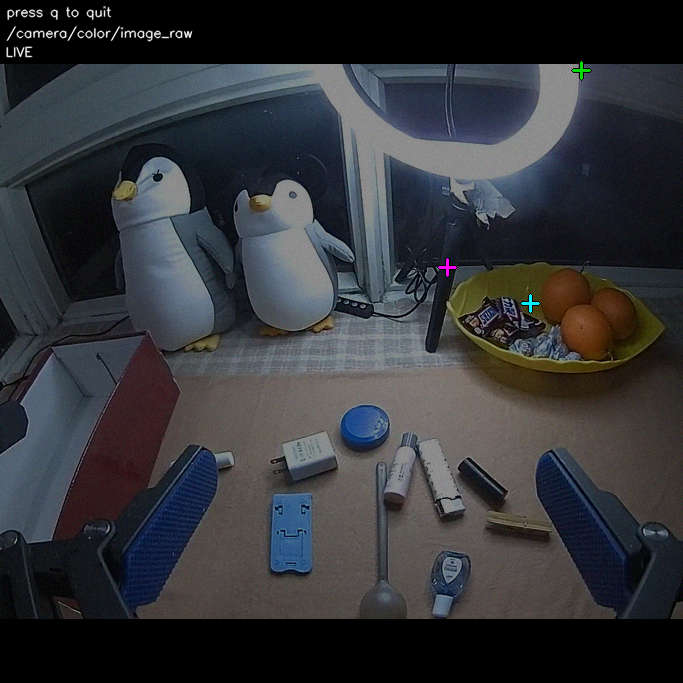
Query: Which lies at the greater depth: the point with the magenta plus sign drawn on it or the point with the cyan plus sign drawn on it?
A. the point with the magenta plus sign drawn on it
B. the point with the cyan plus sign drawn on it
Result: B
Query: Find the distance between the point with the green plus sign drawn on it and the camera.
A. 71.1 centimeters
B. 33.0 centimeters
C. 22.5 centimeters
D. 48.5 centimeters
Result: B
